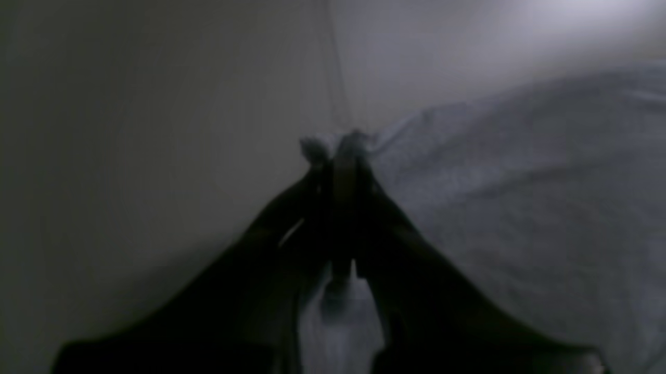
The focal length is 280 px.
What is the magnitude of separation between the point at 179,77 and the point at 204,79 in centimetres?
1.3

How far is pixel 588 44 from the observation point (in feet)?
0.635

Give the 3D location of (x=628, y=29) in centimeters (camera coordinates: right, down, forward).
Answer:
(21.1, -11.7, 20.1)

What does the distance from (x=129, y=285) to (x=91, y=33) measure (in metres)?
0.133

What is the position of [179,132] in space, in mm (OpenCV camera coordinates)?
(-85, -31, 151)

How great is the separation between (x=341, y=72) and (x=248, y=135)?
64 millimetres

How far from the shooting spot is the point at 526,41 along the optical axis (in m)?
0.185

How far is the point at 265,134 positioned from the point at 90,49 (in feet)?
0.325

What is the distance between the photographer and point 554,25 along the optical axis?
0.190 m

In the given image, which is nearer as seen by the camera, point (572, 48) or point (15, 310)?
point (15, 310)

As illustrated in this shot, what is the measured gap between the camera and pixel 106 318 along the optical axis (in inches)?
5.63

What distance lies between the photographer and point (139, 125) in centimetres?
14.8

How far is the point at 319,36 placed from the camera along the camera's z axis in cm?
16.4

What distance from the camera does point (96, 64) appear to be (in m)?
0.145

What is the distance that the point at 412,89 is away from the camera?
0.561 feet

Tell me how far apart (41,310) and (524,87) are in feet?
0.988

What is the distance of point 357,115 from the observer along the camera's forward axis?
0.543ft

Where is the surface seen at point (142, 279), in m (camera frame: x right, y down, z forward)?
(-0.102, 0.047, 0.146)

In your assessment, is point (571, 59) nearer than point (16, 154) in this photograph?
No
